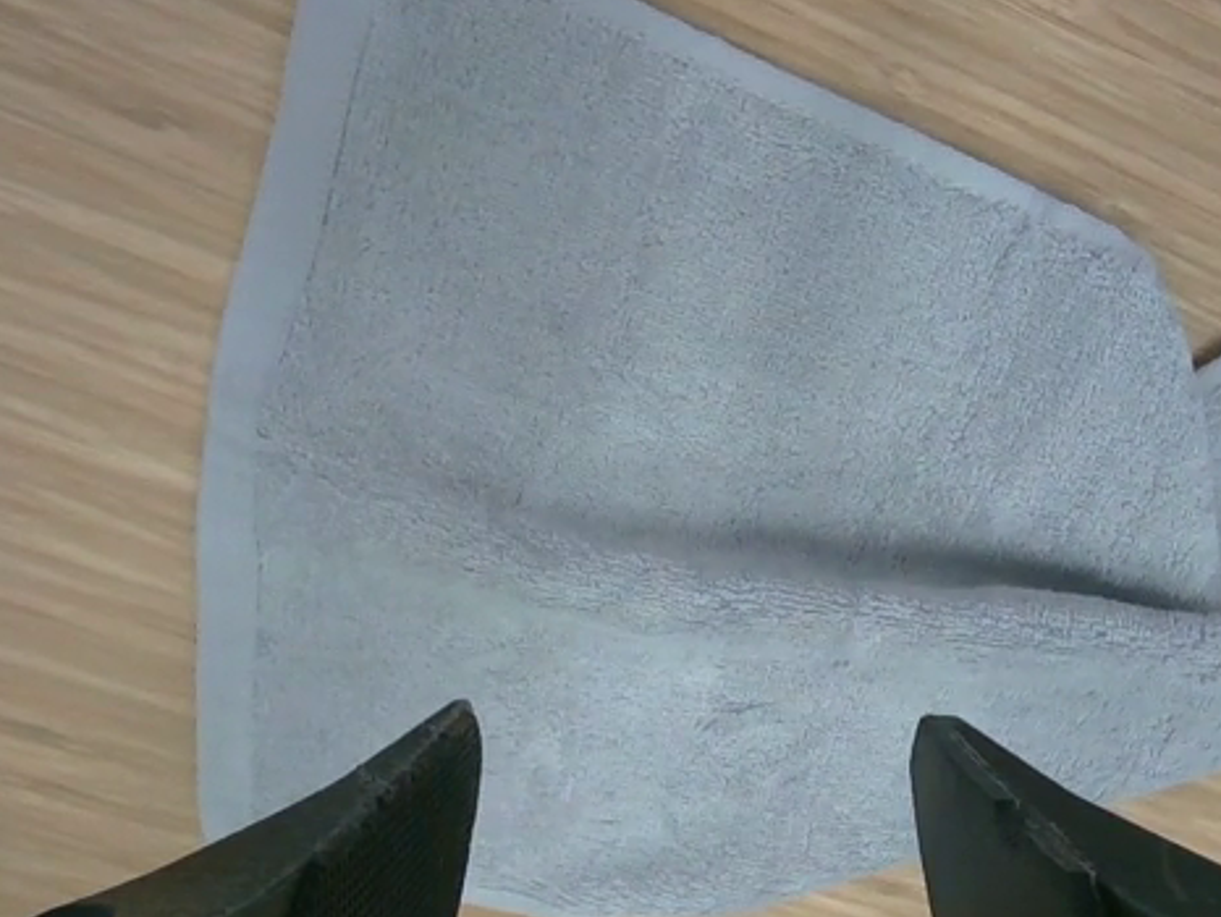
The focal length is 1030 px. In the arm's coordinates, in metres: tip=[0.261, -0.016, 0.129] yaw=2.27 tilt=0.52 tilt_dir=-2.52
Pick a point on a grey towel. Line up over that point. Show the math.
Grey towel: pixel (677, 412)
Where the gripper would land: (690, 515)
Error right in the picture ≈ -0.003 m
Error up in the picture ≈ 0.026 m
Picture right, in the arm's axes = (cos(yaw), sin(yaw)) = (cos(2.27), sin(2.27)) = (-0.644, 0.765)
Picture up, in the arm's axes = (-sin(yaw), cos(yaw)) = (-0.765, -0.644)
Move = error right · picture right + error up · picture up = -0.003 · (-0.644, 0.765) + 0.026 · (-0.765, -0.644) = (-0.018, -0.019) m
New position = tip + move = (0.261, -0.016) + (-0.018, -0.019) = (0.243, -0.035) m
Distance to move = √((-0.018)² + (-0.019)²) = 0.026 m
Lined up before moving (within 0.02 m)? 0.026 ≥ 0.02, so no
